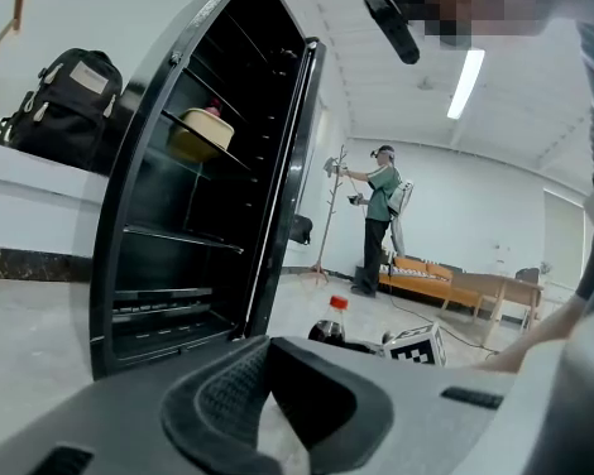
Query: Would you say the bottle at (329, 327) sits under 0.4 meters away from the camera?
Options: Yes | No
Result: Yes
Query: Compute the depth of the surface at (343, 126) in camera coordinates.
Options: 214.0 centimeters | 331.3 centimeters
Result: 331.3 centimeters
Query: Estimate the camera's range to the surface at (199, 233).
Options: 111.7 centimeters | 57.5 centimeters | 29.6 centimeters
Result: 57.5 centimeters
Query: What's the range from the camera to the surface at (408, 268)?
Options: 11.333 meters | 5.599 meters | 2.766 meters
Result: 2.766 meters
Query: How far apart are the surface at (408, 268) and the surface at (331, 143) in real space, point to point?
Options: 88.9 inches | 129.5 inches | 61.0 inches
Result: 88.9 inches
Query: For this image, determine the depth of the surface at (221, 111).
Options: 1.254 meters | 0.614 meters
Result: 0.614 meters
